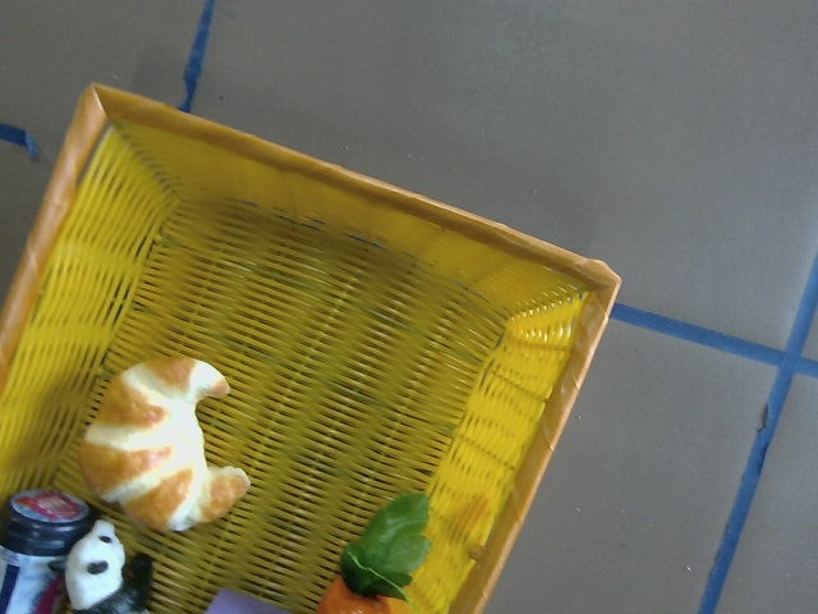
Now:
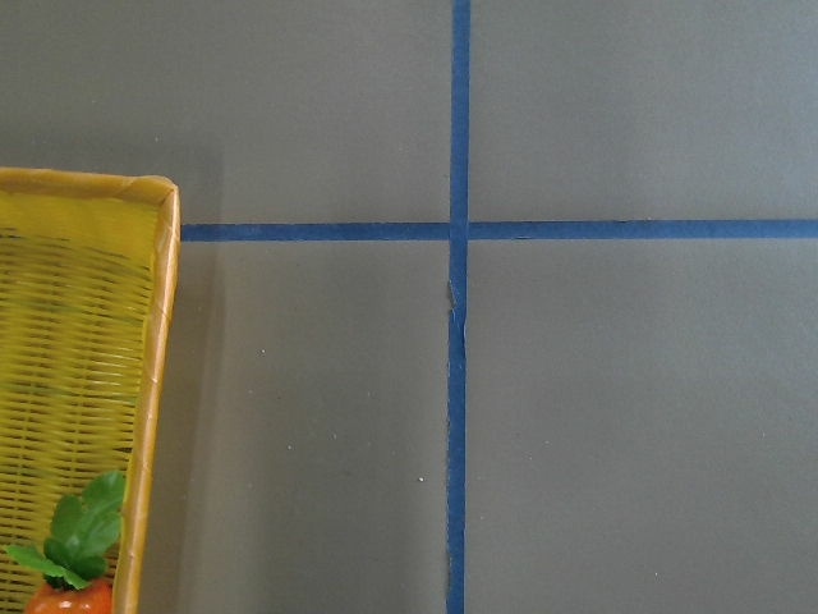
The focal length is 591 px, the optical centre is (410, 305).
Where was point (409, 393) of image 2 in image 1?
[701, 492]
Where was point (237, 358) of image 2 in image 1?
hidden
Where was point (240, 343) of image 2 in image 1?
hidden
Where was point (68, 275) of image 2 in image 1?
[419, 296]
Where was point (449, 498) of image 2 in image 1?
[707, 591]
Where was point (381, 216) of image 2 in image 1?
[724, 327]
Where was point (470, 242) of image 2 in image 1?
[797, 375]
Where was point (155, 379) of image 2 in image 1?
[552, 446]
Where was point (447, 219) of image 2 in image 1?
[783, 348]
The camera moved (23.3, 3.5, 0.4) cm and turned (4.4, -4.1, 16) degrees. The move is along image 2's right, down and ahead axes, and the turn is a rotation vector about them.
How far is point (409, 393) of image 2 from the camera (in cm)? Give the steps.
In image 1: (701, 492)
Lens distortion: small
With the camera's turn undone = (701, 492) rotated by (-4.4, 4.1, -16) degrees = (813, 451)
Shift in x = 813 − 409 = 404 px
Pixels from centre = 813 − 410 = 403 px
Depth = (focal length × move right − pixels from centre × move ahead) / shift = (591 × 23.3 − 403 × 0.4) / 404 = (13770.3 − 161.2) / 404 = 13609.1 / 404 = 33.7 cm
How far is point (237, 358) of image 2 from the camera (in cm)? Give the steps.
In image 1: hidden, so can't triangulate
Depth ≈ 34.5 cm
